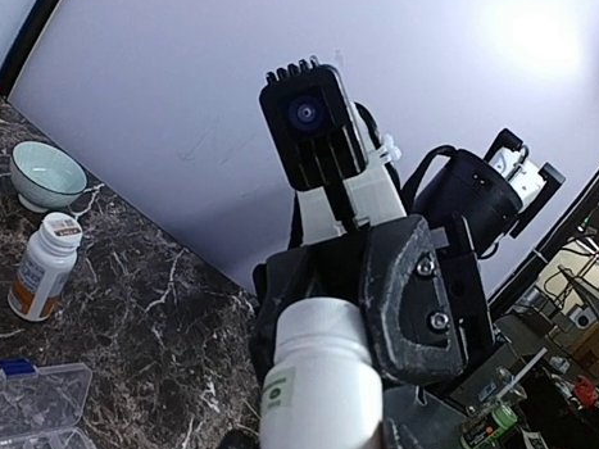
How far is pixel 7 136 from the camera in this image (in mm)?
573

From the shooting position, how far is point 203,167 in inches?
29.39

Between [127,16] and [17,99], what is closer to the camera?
[127,16]

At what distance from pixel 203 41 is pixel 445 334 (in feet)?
2.189

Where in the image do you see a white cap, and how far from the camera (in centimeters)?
[62, 228], 35.6 centimeters

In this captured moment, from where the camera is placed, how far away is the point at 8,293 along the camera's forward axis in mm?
377

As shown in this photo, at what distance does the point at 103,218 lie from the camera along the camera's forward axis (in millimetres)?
606

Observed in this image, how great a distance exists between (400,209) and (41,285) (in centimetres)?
33.1

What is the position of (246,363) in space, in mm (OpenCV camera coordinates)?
(-71, 186, 568)

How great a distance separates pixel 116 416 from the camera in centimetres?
36.2

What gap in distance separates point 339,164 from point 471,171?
0.329 feet

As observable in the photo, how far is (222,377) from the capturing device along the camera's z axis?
0.511m

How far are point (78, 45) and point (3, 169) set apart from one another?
12.26 inches

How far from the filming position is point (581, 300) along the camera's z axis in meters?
0.828

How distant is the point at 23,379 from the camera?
25.0 centimetres

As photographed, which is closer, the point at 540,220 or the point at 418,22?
the point at 418,22

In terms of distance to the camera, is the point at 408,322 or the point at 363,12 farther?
the point at 363,12

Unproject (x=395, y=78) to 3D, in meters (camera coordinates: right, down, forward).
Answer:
(0.156, -0.235, 0.676)
